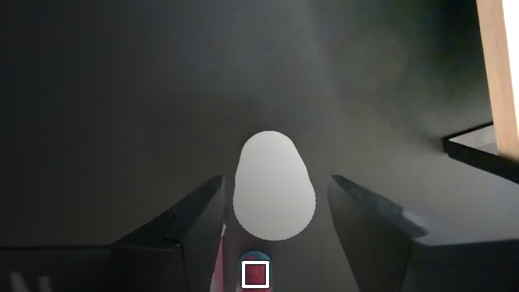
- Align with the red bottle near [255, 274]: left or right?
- Left
